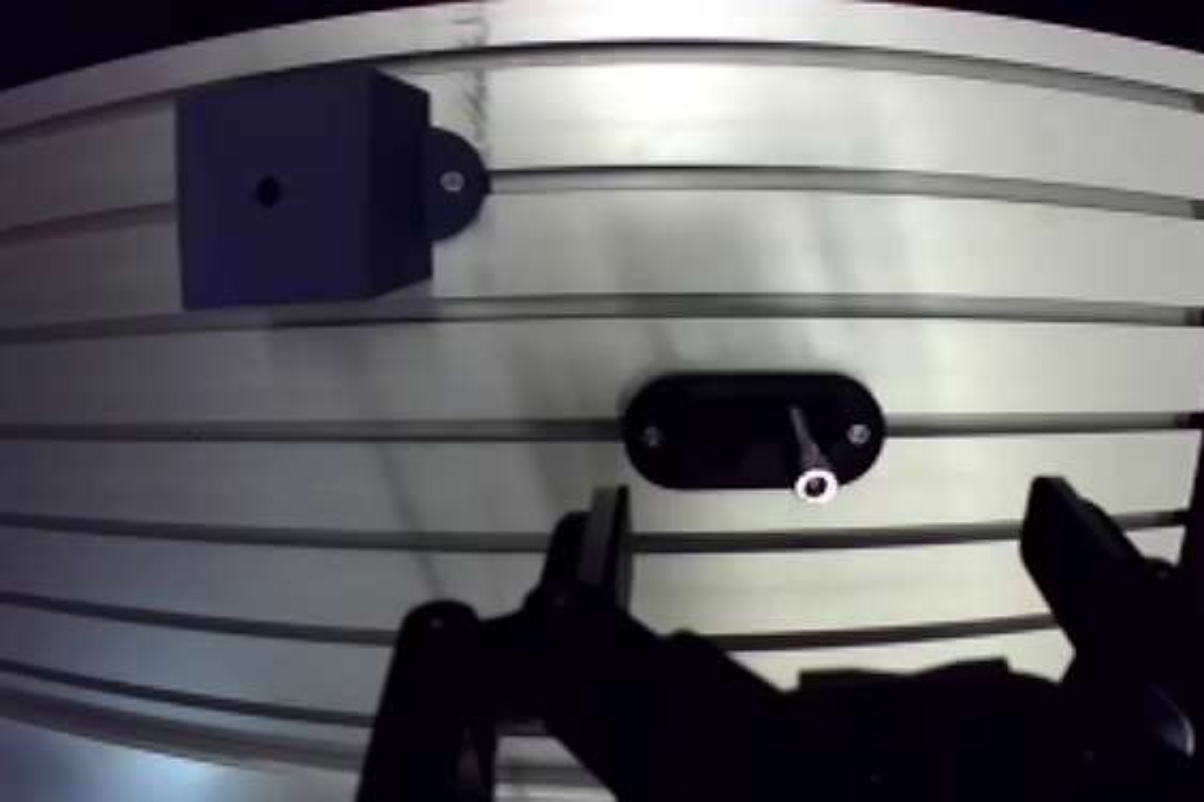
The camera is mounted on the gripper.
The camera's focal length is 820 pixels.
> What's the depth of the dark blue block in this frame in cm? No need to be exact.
23
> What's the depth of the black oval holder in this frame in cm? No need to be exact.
31
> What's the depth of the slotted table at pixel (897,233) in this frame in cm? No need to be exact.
31
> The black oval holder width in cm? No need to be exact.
5
